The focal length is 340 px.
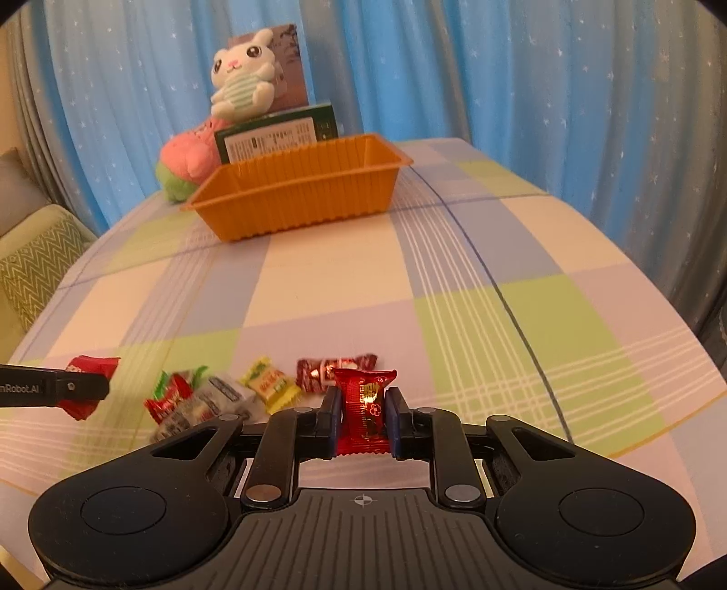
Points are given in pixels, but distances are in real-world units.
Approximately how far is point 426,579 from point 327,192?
0.380 meters

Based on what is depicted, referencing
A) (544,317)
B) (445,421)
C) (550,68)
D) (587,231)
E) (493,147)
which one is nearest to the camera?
(445,421)

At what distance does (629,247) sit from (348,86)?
0.953 metres

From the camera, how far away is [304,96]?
22.39 inches

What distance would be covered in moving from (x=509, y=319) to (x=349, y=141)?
0.405 metres

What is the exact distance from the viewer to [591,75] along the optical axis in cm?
53.8

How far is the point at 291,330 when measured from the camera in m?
0.271

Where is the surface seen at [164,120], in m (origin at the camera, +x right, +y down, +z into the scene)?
(-0.622, -0.608, 0.796)

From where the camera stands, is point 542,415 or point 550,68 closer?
point 542,415

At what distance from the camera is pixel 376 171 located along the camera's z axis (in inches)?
13.77

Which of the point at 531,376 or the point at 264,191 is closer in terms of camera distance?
the point at 531,376

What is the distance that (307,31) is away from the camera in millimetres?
571

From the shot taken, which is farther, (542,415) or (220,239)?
(220,239)

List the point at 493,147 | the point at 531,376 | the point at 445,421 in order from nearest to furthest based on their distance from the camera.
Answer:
the point at 445,421 → the point at 531,376 → the point at 493,147

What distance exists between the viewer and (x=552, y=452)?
2.76 inches

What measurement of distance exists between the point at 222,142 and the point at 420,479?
0.564m

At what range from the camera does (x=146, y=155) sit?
3.016 feet

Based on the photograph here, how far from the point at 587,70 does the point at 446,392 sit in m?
0.879

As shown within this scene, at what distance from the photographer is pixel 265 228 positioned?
397mm

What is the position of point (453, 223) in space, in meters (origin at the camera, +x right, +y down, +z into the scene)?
(0.103, -0.105, 0.373)

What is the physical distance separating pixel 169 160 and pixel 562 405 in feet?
2.367

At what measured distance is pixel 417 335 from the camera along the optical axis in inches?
9.79

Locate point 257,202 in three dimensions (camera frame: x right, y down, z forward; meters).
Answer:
(-0.122, -0.128, 0.360)
